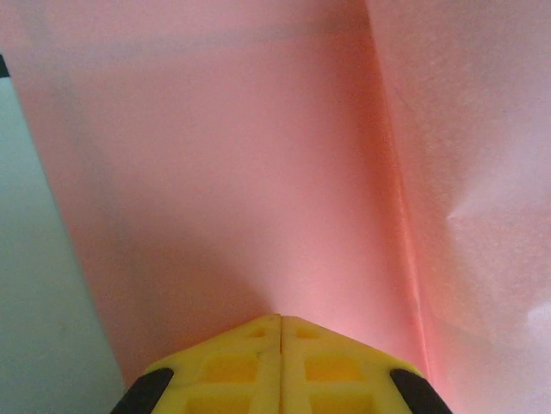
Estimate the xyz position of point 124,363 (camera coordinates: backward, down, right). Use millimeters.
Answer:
(-75, 34, -33)

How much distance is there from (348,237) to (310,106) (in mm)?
42

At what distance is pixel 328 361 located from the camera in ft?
0.236

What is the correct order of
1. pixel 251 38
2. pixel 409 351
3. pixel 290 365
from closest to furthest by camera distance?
pixel 290 365
pixel 251 38
pixel 409 351

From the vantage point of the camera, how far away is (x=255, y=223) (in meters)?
0.091

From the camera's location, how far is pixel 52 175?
0.066 meters

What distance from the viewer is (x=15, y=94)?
0.204ft

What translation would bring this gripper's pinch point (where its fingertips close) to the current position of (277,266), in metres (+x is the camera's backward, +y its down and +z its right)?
(-0.001, -0.018, 0.000)

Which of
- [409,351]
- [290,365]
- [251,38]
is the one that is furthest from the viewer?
[409,351]

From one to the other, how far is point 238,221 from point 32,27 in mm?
57

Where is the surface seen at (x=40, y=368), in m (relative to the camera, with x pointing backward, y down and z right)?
(-0.067, 0.031, -0.046)

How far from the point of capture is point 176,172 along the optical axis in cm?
7.9

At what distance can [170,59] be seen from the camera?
0.077 meters

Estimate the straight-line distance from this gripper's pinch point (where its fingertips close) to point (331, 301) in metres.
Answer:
0.022

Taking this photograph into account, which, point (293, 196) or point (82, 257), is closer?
point (82, 257)

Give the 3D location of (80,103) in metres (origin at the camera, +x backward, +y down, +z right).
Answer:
(-0.068, -0.021, -0.039)

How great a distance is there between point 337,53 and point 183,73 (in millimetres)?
49

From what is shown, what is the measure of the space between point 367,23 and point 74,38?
3.29 inches

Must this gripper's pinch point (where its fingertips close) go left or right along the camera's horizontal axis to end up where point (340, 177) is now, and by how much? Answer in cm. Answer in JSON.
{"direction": "right", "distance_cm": 1.9}

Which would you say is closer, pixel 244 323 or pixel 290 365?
pixel 290 365

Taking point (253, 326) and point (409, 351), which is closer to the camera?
point (253, 326)

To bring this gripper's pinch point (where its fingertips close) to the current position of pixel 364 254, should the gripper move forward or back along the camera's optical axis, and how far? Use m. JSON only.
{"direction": "forward", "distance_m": 0.019}

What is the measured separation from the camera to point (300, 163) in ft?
0.319

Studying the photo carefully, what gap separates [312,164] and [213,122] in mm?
32

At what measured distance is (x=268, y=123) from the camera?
0.298ft

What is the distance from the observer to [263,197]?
9.1 centimetres
